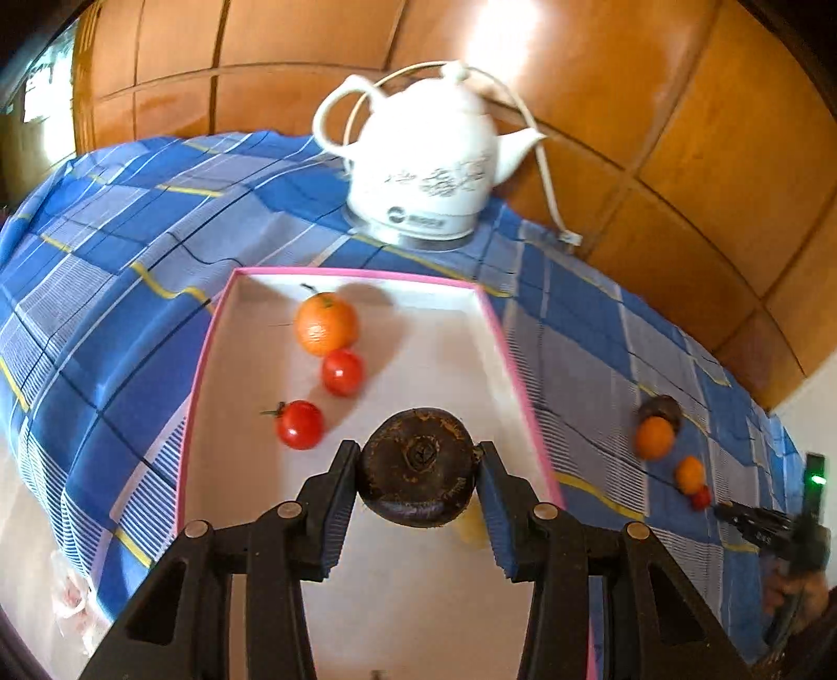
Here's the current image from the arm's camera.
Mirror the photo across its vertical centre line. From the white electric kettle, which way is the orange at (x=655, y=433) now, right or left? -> left
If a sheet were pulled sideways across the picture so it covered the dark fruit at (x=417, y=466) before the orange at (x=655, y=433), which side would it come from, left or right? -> left
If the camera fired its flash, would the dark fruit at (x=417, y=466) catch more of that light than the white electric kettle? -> yes
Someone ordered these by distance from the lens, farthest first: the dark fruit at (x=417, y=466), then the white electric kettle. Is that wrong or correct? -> wrong
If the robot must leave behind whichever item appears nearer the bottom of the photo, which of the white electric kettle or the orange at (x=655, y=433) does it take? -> the white electric kettle
